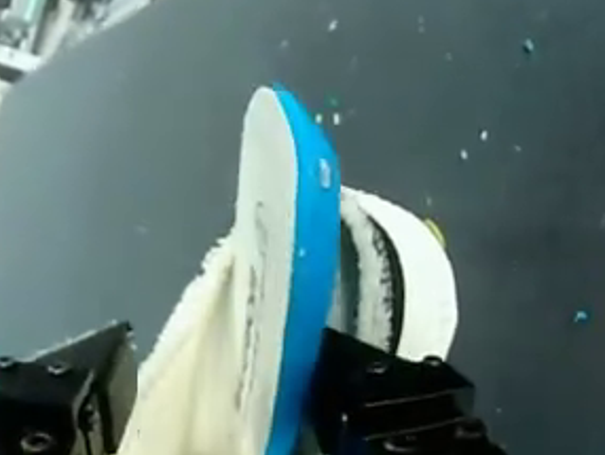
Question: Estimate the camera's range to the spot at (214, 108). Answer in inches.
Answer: It's 8.8 inches away.

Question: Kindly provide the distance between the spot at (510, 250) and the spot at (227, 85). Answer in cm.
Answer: ~15.9 centimeters

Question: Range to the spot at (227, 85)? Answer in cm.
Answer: The depth is 22.1 centimeters.

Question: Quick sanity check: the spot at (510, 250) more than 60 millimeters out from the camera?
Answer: yes

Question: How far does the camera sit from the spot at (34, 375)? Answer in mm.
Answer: Maybe 76 millimeters.

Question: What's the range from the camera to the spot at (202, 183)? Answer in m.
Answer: I'd say 0.224 meters.

